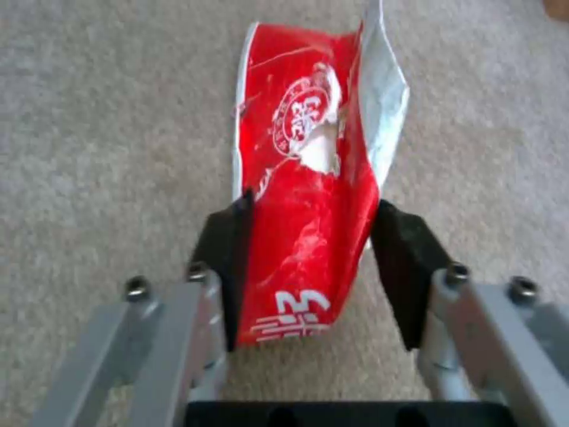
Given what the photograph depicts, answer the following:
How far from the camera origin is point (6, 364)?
0.315ft

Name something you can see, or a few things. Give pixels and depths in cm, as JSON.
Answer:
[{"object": "red packet", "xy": [308, 196], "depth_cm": 12.2}]

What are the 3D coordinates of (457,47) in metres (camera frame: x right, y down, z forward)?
(0.183, -0.133, 0.303)

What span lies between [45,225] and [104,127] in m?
0.04

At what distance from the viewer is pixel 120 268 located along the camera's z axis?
0.12m

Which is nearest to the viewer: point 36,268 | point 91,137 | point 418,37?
point 36,268

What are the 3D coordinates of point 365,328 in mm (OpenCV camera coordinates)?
(43, 45, 153)

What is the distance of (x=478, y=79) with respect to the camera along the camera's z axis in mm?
297

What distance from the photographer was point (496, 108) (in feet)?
0.96

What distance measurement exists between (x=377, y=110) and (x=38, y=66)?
155mm

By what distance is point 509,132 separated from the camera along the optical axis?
286 millimetres

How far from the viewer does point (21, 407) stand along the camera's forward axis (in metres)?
0.09

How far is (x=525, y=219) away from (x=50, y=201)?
33.0 centimetres

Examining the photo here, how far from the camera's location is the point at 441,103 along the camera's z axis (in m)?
0.25

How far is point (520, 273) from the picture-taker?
0.22 m

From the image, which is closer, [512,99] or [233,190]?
[233,190]

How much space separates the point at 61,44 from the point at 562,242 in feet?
1.26

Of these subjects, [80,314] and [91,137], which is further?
[91,137]
